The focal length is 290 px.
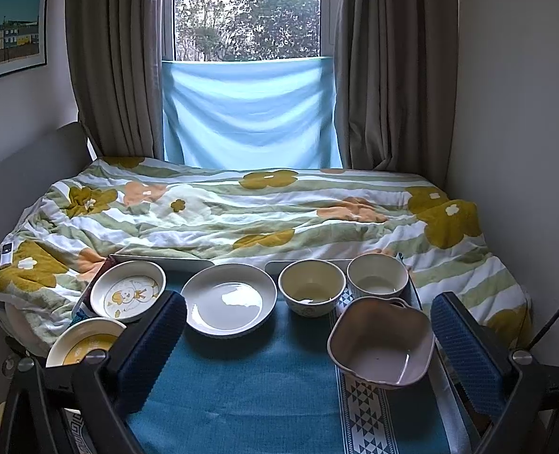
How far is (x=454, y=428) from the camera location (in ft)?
0.894

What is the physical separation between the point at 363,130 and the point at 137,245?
1.254 metres

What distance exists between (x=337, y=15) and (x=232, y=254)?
1352 mm

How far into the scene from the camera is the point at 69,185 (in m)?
1.122

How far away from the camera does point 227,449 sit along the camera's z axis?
11.82 inches

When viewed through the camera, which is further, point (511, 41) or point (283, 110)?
point (283, 110)

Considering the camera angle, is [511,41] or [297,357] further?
[511,41]

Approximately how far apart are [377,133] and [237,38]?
95.5 cm

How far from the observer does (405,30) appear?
43.44 inches

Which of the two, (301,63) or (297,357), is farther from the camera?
(301,63)

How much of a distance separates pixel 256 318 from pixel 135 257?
0.329 meters

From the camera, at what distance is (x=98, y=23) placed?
1.081 meters

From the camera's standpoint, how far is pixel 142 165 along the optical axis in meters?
1.524

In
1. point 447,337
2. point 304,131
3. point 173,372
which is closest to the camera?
point 447,337

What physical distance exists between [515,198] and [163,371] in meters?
1.227

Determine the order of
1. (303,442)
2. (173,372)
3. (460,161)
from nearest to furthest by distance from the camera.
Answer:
(303,442) → (173,372) → (460,161)

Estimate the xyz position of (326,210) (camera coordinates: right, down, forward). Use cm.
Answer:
(18.3, -6.5, 112.8)

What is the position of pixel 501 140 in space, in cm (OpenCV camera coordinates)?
(91.0, -35.2, 90.2)

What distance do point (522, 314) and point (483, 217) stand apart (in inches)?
24.32

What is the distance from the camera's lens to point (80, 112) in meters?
1.343

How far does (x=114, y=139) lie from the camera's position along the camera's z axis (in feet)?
4.954

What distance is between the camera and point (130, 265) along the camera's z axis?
59.6cm

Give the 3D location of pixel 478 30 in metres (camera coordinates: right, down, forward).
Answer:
(0.916, -0.926, 0.884)
